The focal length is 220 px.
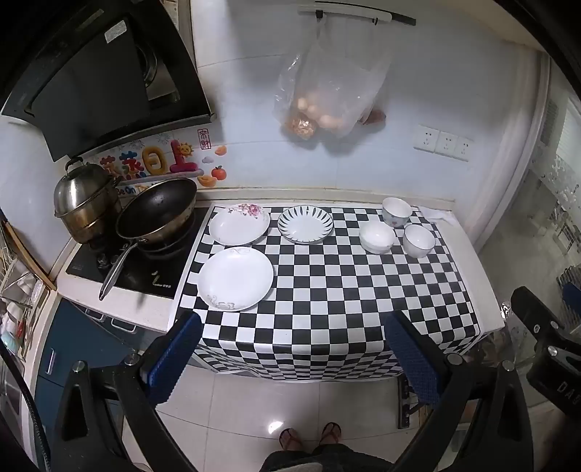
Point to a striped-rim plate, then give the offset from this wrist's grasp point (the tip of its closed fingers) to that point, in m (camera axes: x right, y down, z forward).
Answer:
(305, 224), offset (0.044, -0.103, 0.544)

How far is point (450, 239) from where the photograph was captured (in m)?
0.61

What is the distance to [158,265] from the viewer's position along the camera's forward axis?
56.1 cm

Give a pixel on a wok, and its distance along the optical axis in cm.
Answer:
(156,212), 64.9 cm

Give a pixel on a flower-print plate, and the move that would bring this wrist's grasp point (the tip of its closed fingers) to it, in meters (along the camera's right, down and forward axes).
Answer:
[239, 225], offset (-0.160, -0.101, 0.548)

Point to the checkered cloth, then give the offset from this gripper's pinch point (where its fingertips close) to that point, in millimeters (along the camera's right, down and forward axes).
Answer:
(345, 297), offset (128, 84, 371)

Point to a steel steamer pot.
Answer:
(85,202)

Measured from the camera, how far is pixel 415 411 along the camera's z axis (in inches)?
26.72

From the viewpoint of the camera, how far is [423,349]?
0.07m

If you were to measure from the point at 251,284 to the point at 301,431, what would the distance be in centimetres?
82.8

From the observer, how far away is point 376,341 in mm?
423

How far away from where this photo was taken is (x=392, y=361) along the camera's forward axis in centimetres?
47.9

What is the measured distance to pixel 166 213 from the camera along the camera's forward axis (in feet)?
2.16

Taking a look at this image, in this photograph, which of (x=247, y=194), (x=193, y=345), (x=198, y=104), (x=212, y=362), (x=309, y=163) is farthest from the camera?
(x=247, y=194)

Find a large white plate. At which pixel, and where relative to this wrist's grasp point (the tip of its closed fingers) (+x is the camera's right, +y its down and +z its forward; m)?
(235, 278), offset (-0.138, 0.044, 0.409)

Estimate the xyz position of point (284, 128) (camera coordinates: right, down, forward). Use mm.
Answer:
(-20, -348, 586)

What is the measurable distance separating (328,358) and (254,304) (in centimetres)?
20.7

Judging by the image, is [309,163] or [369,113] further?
[309,163]

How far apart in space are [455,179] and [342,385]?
3.427 ft

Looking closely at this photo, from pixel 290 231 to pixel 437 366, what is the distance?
60.3cm

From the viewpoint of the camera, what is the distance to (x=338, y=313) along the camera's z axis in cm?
47.4

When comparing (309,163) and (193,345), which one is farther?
(309,163)

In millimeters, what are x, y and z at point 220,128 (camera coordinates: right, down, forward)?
(-216, -364, 589)
